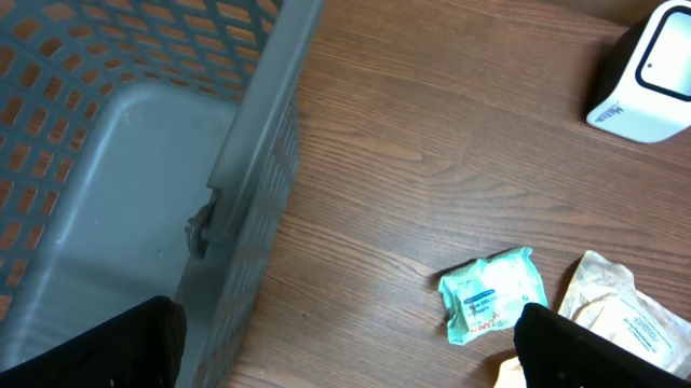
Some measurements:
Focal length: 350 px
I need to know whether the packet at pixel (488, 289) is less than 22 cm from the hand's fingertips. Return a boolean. False
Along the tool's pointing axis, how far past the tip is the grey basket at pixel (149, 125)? Around 12.7 in forward.
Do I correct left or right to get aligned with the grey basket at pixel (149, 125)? Left, no doubt.
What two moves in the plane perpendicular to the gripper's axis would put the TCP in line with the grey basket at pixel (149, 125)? It's 8.9 in left and 1.3 in down.
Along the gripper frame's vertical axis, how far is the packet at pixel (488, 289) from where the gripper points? The gripper should go 7.0 in down.
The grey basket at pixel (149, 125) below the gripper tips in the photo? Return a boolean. False.
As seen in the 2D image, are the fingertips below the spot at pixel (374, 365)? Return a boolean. False.
